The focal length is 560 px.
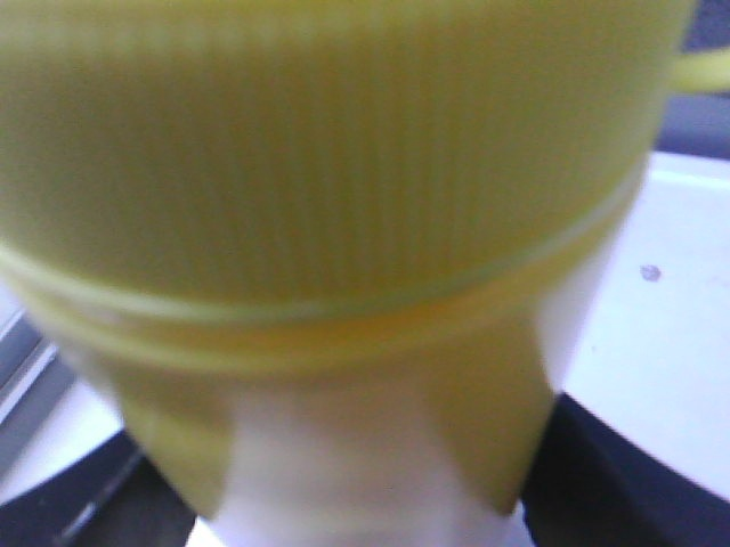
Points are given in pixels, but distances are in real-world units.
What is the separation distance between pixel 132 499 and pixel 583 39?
0.054 metres

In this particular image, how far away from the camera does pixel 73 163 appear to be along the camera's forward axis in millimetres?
38

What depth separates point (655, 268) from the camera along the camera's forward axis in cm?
26.1

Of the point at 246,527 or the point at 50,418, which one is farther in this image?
the point at 50,418

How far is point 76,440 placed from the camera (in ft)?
0.691

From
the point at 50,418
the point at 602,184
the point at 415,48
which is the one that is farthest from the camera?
the point at 50,418

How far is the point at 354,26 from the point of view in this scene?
35 millimetres

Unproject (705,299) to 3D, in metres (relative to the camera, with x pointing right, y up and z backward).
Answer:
(0.151, -0.017, -0.249)

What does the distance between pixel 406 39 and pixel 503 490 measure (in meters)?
0.061

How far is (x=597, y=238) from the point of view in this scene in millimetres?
87

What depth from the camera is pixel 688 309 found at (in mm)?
245

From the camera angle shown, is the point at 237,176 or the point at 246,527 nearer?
the point at 237,176

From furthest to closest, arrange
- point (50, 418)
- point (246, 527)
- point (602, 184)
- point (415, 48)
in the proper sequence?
point (50, 418)
point (602, 184)
point (246, 527)
point (415, 48)

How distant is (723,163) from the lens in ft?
1.017

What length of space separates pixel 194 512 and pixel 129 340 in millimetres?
38

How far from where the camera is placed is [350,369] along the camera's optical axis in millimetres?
41

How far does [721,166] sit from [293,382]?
0.340m

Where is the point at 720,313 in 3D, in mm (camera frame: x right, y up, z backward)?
(154, -23, -243)

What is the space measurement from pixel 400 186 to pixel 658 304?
0.245m

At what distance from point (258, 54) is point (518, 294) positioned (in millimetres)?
35

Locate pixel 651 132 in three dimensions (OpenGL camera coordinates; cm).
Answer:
(5.5, 2.4, -10.7)

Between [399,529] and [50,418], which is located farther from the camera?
[50,418]

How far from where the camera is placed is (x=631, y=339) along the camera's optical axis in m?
0.236
